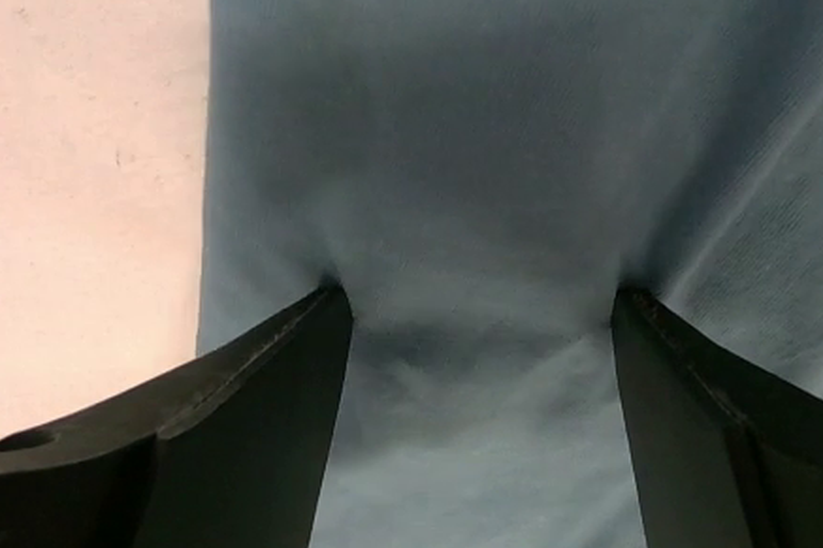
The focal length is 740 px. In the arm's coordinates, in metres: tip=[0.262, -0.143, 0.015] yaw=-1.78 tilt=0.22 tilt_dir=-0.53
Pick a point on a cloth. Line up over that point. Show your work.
Cloth: at (746, 36)
Spot straight below the gripper: (483, 302)
Offset right in the picture ≈ 0.041 m
Offset up in the picture ≈ 0.059 m
Picture right, in the arm's axes = (cos(yaw), sin(yaw)) = (cos(-1.78), sin(-1.78)) = (-0.208, -0.978)
Picture up, in the arm's axes = (-sin(yaw), cos(yaw)) = (0.978, -0.208)
Move = offset right × picture right + offset up × picture up = 0.041 × (-0.208, -0.978) + 0.059 × (0.978, -0.208) = (0.049, -0.052) m
New position = tip + move = (0.262, -0.143) + (0.049, -0.052) = (0.311, -0.195) m
Distance to move = √(0.049² + (-0.052)²) = 0.071 m
Lined up to begin with (within 0.02 m)? 0.071 ≥ 0.02, so no
